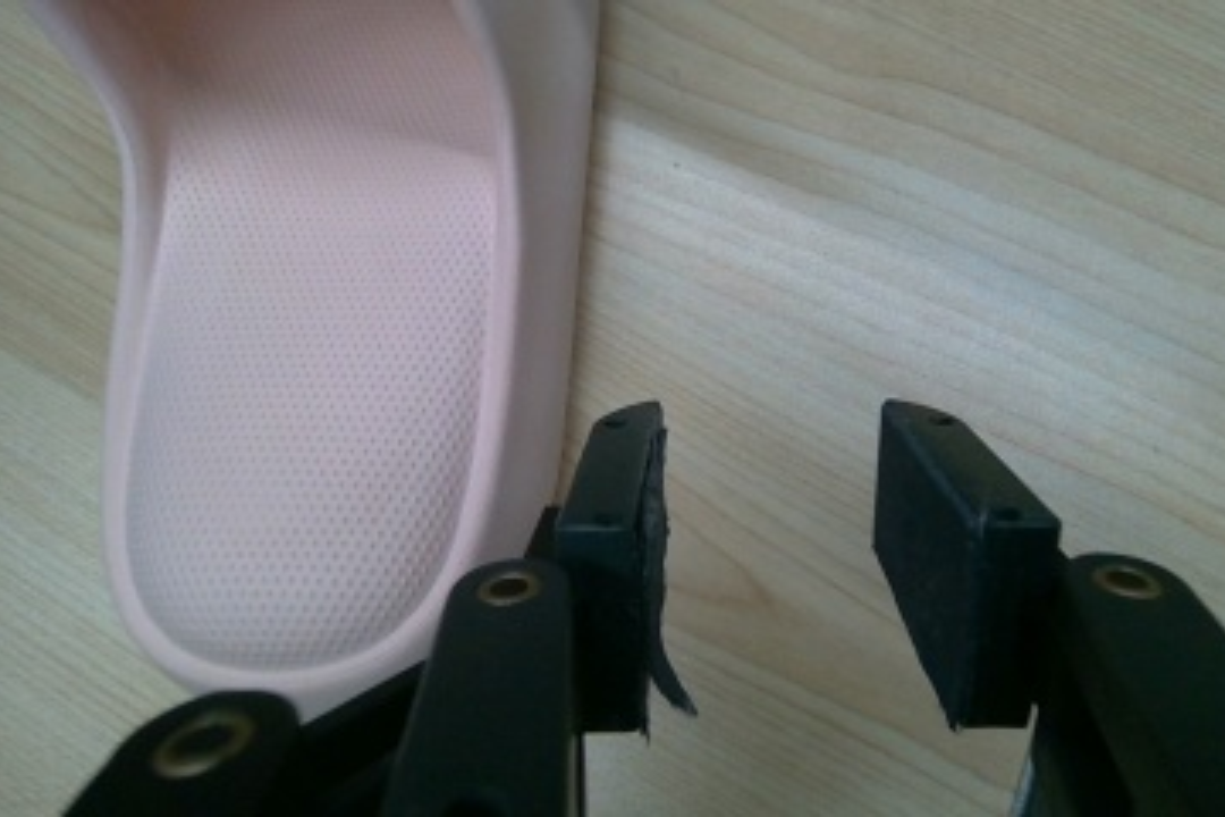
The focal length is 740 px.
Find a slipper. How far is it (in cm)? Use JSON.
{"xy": [352, 134], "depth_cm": 15.8}
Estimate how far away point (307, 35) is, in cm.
16.9
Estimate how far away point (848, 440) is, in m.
0.164
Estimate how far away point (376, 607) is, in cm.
13.1
